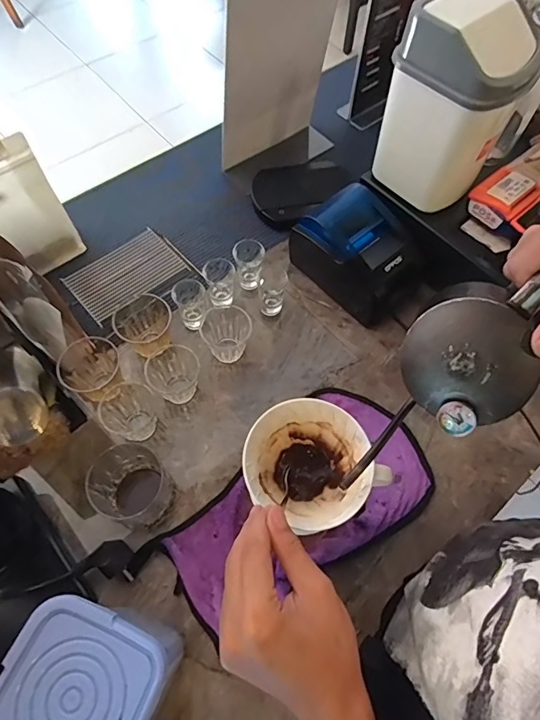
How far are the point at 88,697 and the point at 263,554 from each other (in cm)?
16.0

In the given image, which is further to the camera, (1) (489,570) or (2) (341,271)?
(2) (341,271)

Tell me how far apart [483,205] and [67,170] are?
1790 mm

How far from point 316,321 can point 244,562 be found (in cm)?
43.0

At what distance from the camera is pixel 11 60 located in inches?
84.29

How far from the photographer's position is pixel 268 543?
31.5cm

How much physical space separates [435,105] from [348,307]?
10.76 inches

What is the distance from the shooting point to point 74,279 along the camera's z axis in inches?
24.85

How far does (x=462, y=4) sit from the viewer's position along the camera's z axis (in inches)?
20.91

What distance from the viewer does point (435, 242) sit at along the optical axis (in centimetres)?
63.2

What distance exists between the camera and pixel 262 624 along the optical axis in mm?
276

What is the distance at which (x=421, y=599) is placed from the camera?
1.197 ft

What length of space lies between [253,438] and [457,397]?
7.19 inches

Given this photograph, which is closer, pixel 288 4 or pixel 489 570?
pixel 489 570

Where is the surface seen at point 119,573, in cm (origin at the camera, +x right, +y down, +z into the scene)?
(-16.5, 23.4, 49.4)

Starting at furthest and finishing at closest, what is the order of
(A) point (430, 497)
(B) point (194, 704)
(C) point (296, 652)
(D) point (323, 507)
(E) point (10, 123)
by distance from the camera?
(E) point (10, 123) → (A) point (430, 497) → (B) point (194, 704) → (D) point (323, 507) → (C) point (296, 652)

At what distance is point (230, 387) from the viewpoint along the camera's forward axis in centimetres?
64.3

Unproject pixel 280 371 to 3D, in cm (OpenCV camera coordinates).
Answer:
(1.5, 1.7, 63.9)

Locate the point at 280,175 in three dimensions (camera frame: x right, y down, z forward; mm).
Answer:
(19, -317, 775)

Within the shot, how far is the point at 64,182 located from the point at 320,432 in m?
1.847

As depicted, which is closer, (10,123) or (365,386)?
(365,386)

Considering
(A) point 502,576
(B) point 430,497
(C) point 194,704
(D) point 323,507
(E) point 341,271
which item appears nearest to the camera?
(A) point 502,576

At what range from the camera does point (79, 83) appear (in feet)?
7.504
